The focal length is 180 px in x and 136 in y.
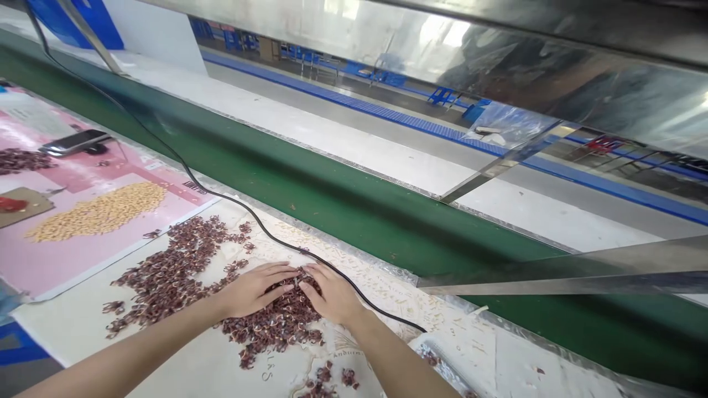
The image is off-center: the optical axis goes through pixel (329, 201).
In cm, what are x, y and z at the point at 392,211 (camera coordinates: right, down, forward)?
(22.0, 4.6, 61.3)

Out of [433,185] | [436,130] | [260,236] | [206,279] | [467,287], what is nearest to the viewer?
[467,287]

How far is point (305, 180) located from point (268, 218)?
0.236 metres

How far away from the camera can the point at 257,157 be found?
26.98 inches

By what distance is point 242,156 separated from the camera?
67.2 centimetres

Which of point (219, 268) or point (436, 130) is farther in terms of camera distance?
point (436, 130)

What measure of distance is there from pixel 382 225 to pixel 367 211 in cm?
7.5

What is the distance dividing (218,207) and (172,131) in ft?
1.781

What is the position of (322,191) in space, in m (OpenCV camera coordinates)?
(-0.026, -0.049, 0.621)

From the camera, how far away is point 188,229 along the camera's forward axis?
43.9cm

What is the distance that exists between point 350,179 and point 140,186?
0.661m

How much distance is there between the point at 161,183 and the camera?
53.6 centimetres

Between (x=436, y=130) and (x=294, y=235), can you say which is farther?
(x=436, y=130)

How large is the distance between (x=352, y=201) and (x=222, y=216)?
400mm

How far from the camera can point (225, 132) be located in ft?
2.547

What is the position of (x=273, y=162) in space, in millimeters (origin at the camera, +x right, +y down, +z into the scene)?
(-218, -203, 680)

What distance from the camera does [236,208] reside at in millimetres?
512

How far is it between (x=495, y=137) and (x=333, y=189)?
48.4 cm

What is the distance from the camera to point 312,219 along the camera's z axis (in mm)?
533

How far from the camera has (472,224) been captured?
648mm

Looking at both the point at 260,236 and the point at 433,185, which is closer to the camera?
the point at 260,236

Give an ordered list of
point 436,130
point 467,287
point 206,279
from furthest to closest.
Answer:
point 436,130 → point 206,279 → point 467,287

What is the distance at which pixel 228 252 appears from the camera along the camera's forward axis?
16.77 inches
